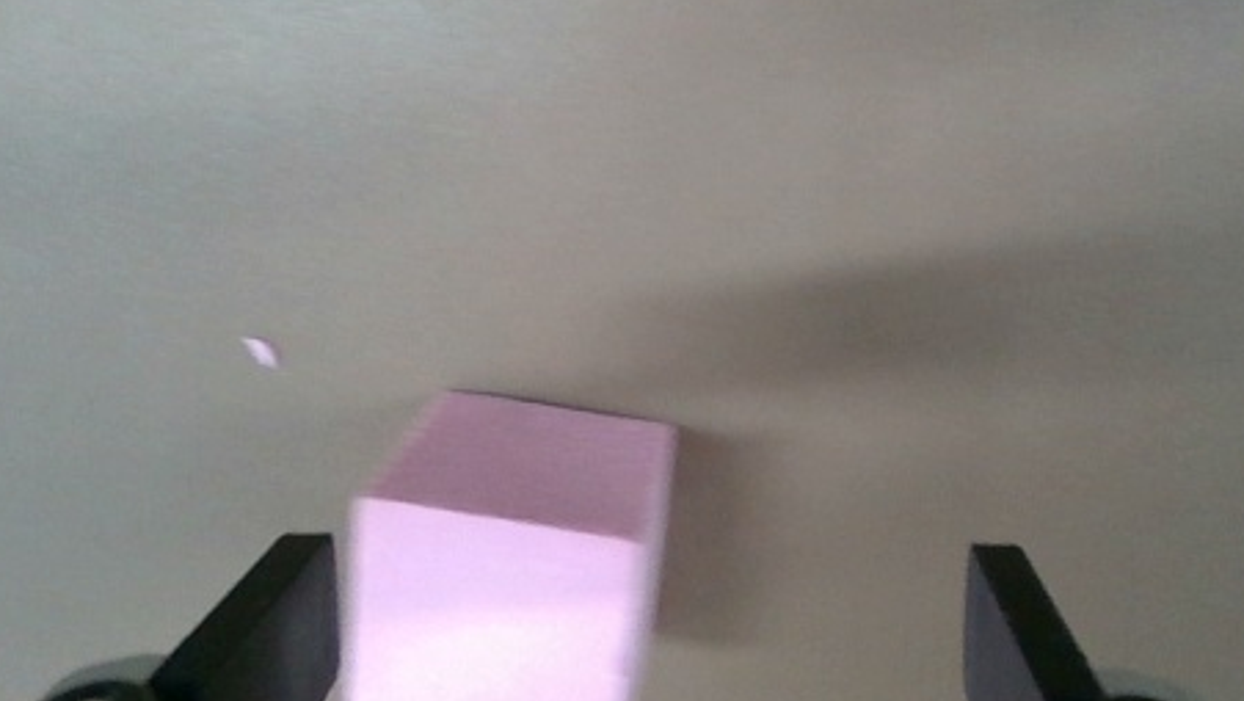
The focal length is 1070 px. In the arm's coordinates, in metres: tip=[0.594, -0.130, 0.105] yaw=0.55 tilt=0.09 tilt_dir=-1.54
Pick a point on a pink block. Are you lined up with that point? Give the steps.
Pink block: at (506, 542)
Spot straight below the gripper: (699, 366)
Gap right in the picture ~ -0.036 m
Gap up in the picture ~ -0.019 m
Picture right, in the arm's axes = (cos(yaw), sin(yaw)) = (cos(0.55), sin(0.55)) = (0.853, 0.523)
Picture up, in the arm's axes = (-sin(yaw), cos(yaw)) = (-0.523, 0.853)
Move = gap right * picture right + gap up * picture up = -0.036 * (0.853, 0.523) + (-0.019) * (-0.523, 0.853) = (-0.021, -0.035) m
New position = tip + move = (0.594, -0.130) + (-0.021, -0.035) = (0.573, -0.165) m
Length of the move = sqrt((-0.021)**2 + (-0.035)**2) = 0.041 m
Lined up (within 0.02 m)? 0.041 >= 0.02, so no
